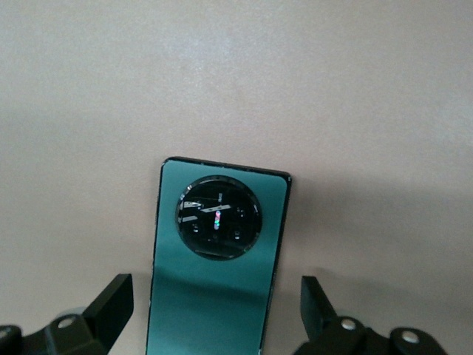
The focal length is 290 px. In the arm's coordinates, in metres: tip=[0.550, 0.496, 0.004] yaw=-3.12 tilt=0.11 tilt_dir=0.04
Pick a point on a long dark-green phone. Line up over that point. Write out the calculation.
Long dark-green phone: pixel (214, 258)
Where the gripper would land: (220, 280)
Gap right in the picture ≈ -0.003 m
Gap up in the picture ≈ 0.015 m
Picture right, in the arm's axes = (cos(yaw), sin(yaw)) = (cos(-3.12), sin(-3.12)) = (-1.000, -0.022)
Picture up, in the arm's axes = (-sin(yaw), cos(yaw)) = (0.022, -1.000)
Move = gap right × picture right + gap up × picture up = -0.003 × (-1.000, -0.022) + 0.015 × (0.022, -1.000) = (0.003, -0.015) m
New position = tip + move = (0.550, 0.496) + (0.003, -0.015) = (0.553, 0.481) m
Length of the move = √(0.003² + (-0.015)²) = 0.015 m
Lined up already (within 0.02 m)? 0.015 < 0.02, so yes
